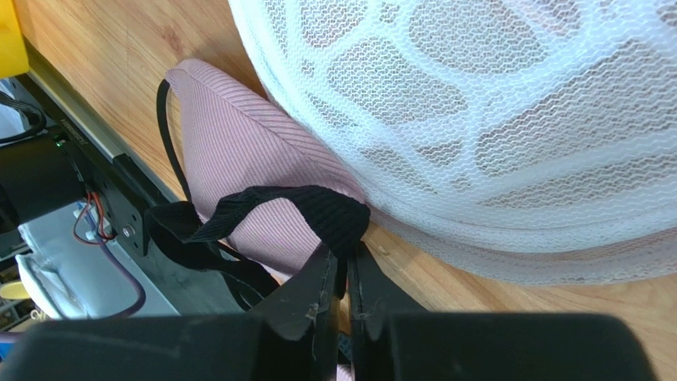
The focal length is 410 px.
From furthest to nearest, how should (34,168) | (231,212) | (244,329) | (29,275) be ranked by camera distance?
(29,275) → (34,168) → (231,212) → (244,329)

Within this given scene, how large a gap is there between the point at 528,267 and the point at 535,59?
0.053 meters

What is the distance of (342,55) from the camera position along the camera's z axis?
0.129m

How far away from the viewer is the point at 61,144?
337 millimetres

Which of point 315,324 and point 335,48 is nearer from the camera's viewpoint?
point 315,324

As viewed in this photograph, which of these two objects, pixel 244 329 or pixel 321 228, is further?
pixel 321 228

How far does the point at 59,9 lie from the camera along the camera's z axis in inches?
10.81

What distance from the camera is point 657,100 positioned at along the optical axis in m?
0.085

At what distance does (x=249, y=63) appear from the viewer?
0.584 feet

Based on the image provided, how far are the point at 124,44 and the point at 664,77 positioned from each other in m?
0.255

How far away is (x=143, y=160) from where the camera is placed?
0.968 ft

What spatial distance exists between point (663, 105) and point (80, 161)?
38.1 cm

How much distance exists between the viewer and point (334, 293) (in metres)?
0.099

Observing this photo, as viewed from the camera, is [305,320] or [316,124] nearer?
[305,320]

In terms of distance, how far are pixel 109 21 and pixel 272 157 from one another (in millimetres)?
159

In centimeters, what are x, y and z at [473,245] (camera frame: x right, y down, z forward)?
(3.8, 1.6, 11.4)

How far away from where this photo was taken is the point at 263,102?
157mm

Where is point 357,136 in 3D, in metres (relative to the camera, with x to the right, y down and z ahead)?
(0.006, -0.018, 0.133)

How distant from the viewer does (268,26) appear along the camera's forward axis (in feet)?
0.440

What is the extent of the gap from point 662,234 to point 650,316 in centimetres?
4.6

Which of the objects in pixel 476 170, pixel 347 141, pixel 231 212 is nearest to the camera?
pixel 476 170

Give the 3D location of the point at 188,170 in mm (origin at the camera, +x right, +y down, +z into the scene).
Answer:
(-78, -10, 212)

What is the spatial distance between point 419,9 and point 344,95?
0.034 meters
